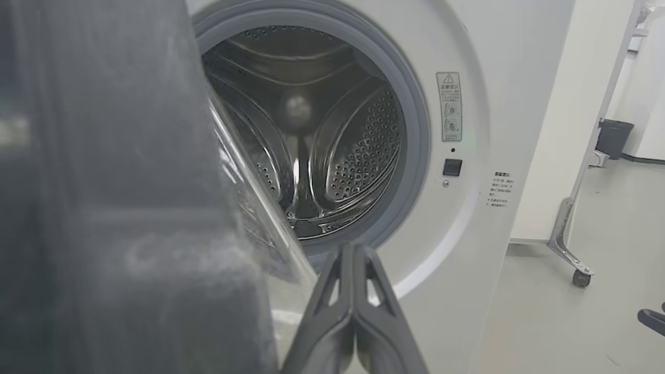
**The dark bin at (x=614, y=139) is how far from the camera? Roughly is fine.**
Maybe 307 centimeters.

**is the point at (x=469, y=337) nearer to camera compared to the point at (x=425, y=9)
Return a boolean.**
False

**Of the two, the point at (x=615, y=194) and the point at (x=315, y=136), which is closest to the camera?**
It looks like the point at (x=315, y=136) is nearer.

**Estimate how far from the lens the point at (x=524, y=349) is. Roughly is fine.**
Looks like 86 centimeters.

